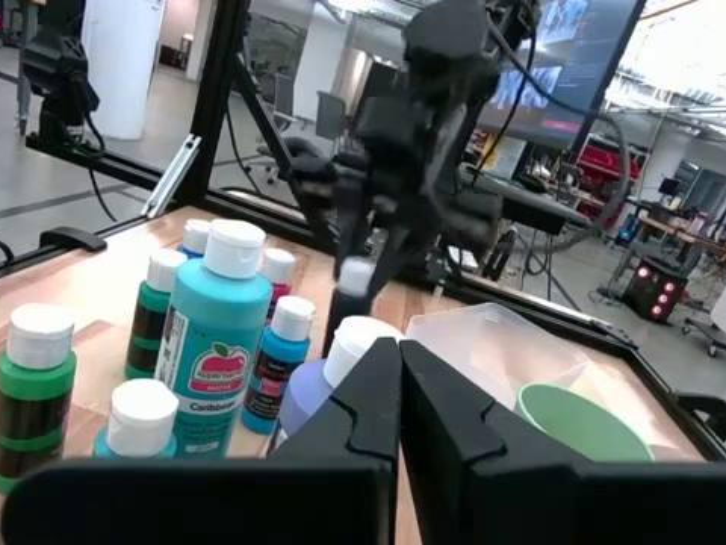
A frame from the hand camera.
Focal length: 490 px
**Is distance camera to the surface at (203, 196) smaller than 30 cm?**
Nope

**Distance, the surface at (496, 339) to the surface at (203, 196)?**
They're about 48.9 cm apart.

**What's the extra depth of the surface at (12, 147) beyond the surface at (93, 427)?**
About 274.1 cm.

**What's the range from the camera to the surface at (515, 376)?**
Maybe 57.7 cm.

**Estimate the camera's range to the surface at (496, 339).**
Around 60.9 cm.

